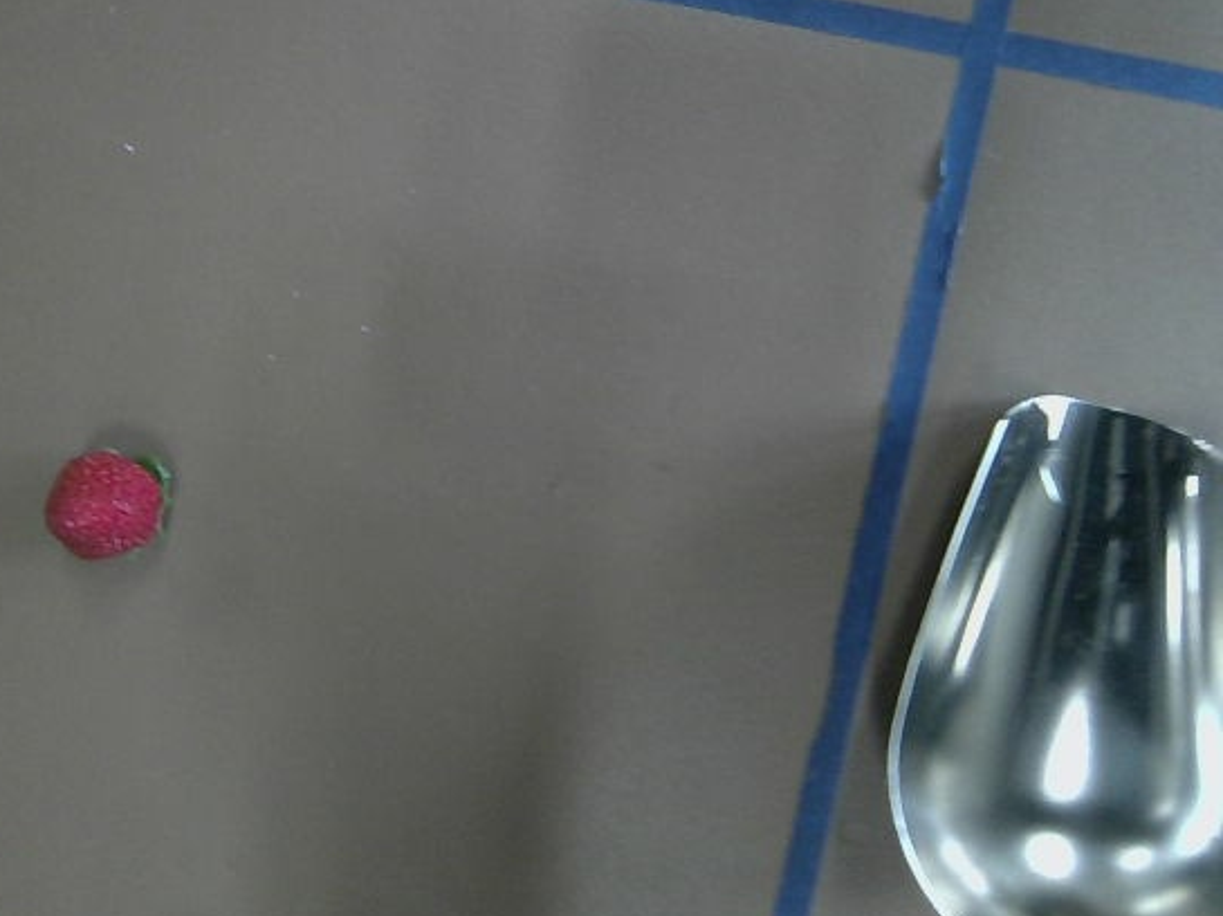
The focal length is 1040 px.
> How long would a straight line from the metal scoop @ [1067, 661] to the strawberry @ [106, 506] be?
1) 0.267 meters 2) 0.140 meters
1
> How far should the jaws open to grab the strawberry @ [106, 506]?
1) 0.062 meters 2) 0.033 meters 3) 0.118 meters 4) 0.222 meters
2
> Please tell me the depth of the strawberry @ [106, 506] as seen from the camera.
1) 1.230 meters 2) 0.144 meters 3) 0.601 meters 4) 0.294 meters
4
